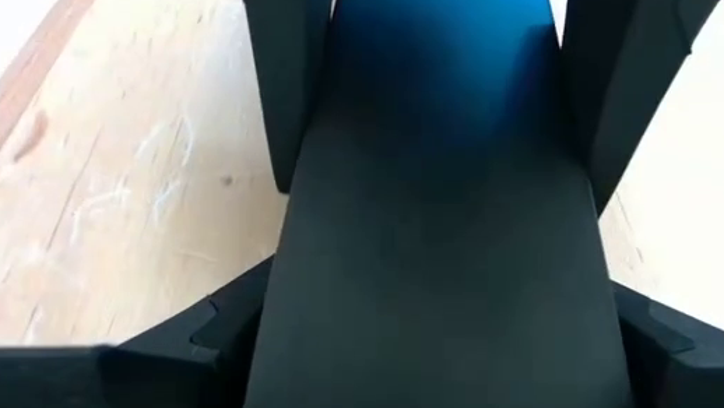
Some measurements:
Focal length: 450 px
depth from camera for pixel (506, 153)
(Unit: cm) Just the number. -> 8.2
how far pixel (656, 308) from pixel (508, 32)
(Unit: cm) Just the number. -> 6.3
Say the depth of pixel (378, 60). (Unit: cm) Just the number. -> 9.2
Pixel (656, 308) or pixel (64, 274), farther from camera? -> pixel (64, 274)
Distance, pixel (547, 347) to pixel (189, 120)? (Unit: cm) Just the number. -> 12.1
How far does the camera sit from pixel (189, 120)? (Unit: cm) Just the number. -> 14.1
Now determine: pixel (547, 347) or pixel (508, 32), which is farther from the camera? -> pixel (508, 32)
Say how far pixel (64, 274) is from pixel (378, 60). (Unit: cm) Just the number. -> 9.3
